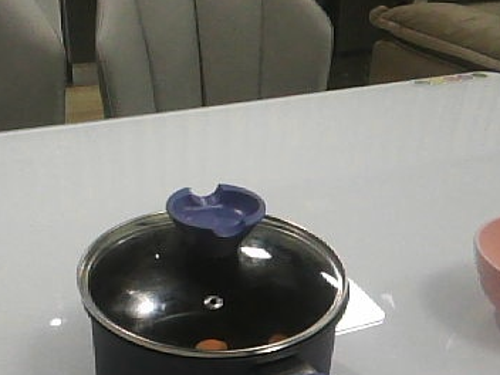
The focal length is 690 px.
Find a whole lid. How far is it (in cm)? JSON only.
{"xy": [209, 279], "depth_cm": 42.7}
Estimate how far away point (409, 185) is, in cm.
77.4
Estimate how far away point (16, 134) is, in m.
0.880
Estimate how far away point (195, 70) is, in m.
1.411
